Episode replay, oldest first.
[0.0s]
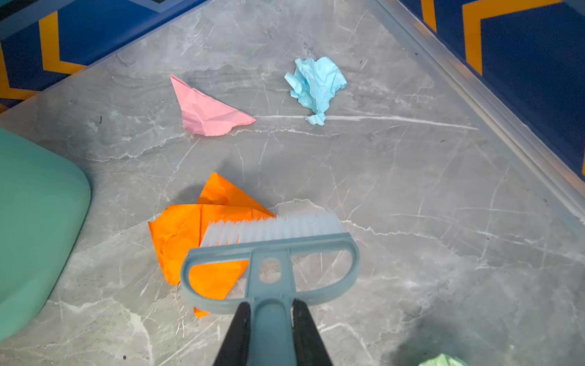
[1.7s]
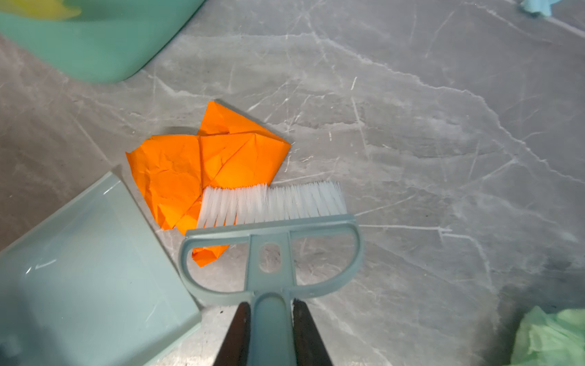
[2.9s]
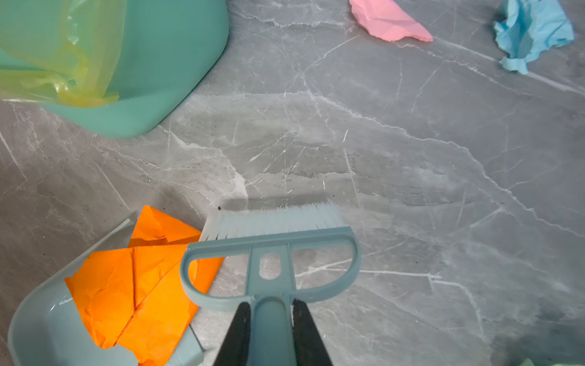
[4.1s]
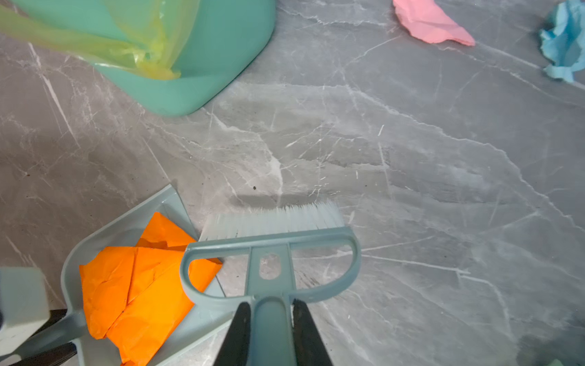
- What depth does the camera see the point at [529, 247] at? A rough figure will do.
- Around 20 centimeters
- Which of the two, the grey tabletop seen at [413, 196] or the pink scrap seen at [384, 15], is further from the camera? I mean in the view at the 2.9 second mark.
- The pink scrap
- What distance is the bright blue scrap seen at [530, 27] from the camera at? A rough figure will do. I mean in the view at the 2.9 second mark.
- Around 21 centimeters
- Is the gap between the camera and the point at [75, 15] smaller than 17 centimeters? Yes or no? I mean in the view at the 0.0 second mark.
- No
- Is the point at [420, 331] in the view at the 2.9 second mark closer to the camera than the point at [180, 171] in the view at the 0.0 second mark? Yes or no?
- Yes
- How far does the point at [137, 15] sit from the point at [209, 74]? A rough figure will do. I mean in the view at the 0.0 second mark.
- Around 17 centimeters
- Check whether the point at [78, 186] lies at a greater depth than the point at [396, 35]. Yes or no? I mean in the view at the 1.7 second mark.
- No
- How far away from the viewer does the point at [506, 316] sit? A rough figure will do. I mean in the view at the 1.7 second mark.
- Around 17 centimeters
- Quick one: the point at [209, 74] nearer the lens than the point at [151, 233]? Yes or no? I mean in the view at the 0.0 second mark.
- No
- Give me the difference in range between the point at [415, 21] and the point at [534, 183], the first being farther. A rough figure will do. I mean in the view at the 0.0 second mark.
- Around 12 centimeters
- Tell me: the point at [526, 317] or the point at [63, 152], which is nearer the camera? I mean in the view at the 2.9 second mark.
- The point at [526, 317]
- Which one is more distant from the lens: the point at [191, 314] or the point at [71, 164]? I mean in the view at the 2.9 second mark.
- The point at [71, 164]
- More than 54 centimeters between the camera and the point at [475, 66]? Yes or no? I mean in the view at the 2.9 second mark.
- No
